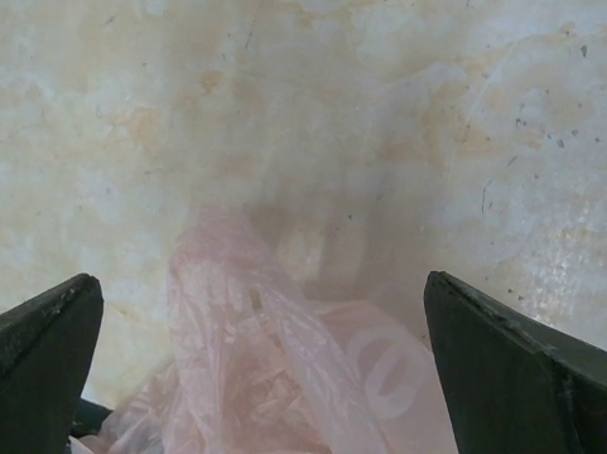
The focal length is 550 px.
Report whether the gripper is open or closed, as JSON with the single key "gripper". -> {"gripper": "open"}
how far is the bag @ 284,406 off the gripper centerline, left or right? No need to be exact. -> 8 mm to the right, approximately.
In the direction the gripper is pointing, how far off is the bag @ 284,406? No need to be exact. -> Approx. 26 mm.
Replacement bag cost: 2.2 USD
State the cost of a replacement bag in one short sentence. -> A replacement bag costs 2.2 USD.
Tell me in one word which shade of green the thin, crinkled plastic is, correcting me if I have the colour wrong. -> Pink
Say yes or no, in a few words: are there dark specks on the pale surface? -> Yes, there are dark specks.
